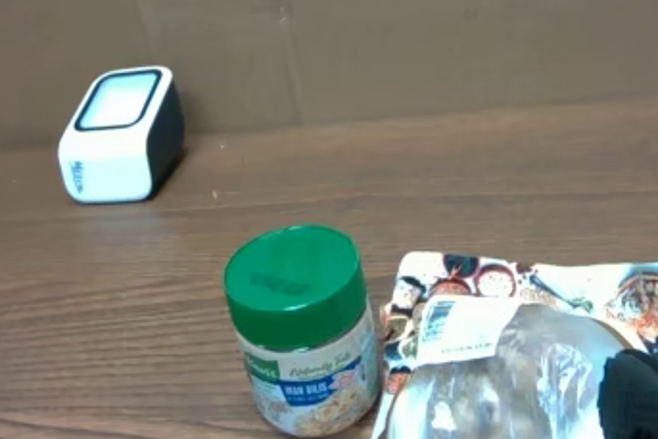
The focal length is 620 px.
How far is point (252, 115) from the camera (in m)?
0.67
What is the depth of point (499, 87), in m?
0.60
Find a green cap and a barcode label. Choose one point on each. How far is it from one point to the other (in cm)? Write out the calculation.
Green cap: at (296, 286), depth ~ 27.8 cm
Barcode label: at (467, 319), depth ~ 28.2 cm
Gap in the image plane ~ 7.9 cm
Depth gap = 28.2 - 27.8 = 0.4 cm
Straight-line distance = sqrt(gap in the image plane**2 + depth gap**2) = sqrt(7.9**2 + 0.4**2) = 7.9 cm
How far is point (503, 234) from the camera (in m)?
0.42
